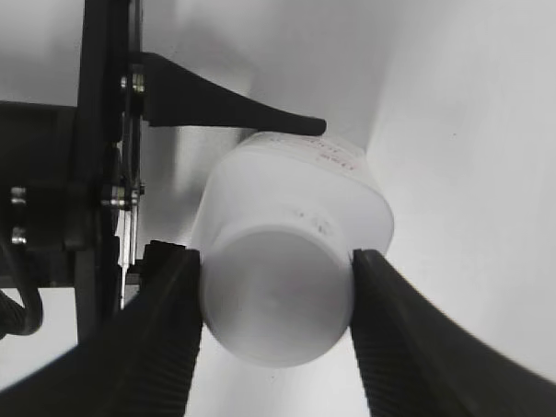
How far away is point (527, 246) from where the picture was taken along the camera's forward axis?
21.9cm

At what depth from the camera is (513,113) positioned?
197mm

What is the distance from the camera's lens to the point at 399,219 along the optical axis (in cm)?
22.0

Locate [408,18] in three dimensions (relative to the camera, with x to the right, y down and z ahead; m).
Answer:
(0.055, -0.079, 0.187)

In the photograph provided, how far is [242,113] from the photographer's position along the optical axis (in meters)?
0.152

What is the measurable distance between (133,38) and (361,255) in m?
0.105

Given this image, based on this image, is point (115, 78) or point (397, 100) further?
point (397, 100)

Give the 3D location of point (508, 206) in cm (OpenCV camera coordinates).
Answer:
(10.8, -0.1, 21.3)

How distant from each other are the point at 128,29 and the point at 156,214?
10.2 cm

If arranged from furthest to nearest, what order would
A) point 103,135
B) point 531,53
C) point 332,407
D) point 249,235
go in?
point 332,407 > point 531,53 > point 103,135 > point 249,235

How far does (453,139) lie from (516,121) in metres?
0.027

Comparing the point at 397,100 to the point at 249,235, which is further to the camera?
the point at 397,100

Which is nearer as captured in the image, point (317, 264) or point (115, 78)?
point (317, 264)

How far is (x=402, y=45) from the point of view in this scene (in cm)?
19.1

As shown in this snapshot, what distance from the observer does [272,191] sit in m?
0.116

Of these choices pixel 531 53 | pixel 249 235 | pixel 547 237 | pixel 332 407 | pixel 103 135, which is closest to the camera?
pixel 249 235

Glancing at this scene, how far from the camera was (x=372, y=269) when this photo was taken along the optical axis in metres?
0.104

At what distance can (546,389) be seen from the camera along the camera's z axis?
0.063 metres

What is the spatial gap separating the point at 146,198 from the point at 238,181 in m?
0.123

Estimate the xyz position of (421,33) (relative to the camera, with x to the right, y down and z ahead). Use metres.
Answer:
(0.060, -0.074, 0.189)

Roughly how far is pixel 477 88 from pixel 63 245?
0.567ft

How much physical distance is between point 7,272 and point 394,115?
16.0 centimetres

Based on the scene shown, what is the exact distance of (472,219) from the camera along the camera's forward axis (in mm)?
217
